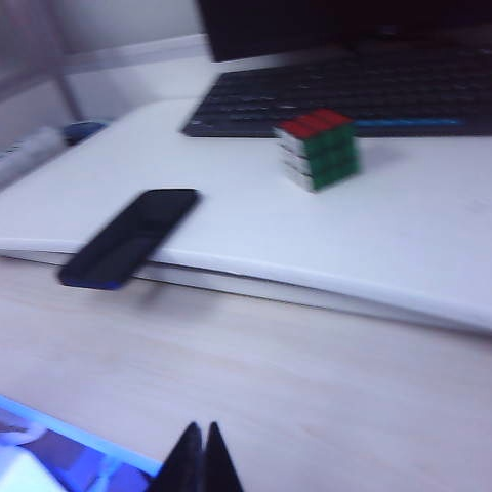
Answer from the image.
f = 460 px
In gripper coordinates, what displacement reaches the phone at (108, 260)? Left: 13.1 centimeters / down: 16.1 centimeters / forward: 30.1 centimeters.
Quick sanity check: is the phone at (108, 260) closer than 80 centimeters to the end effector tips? Yes.
